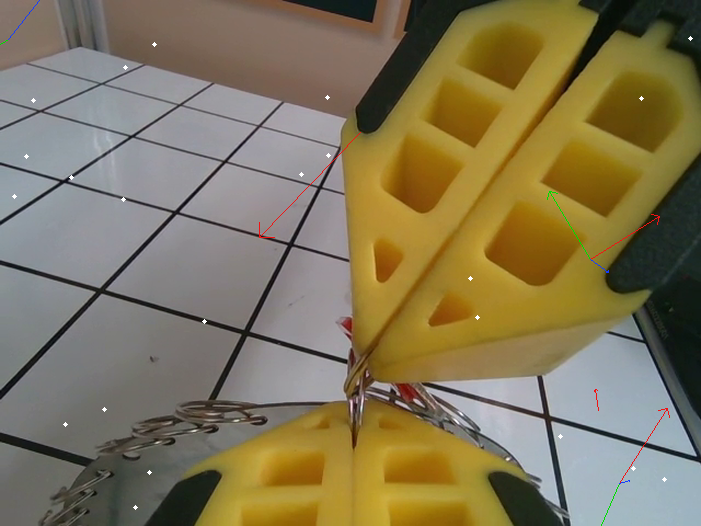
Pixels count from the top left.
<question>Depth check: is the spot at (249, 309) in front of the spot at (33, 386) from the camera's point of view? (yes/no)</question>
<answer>No</answer>
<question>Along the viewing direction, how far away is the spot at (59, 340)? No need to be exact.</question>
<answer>Depth: 25 cm.</answer>
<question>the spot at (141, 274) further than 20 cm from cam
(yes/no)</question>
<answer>Yes</answer>
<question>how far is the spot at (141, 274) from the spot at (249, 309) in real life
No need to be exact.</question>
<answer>Roughly 8 cm in a straight line.</answer>
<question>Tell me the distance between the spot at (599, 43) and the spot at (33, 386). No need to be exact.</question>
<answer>~28 cm</answer>
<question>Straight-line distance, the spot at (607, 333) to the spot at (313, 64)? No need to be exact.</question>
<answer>That's roughly 49 cm.</answer>
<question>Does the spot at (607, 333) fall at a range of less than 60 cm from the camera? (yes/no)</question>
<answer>Yes</answer>
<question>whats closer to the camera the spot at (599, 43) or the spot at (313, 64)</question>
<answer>The closer one is the spot at (599, 43).</answer>
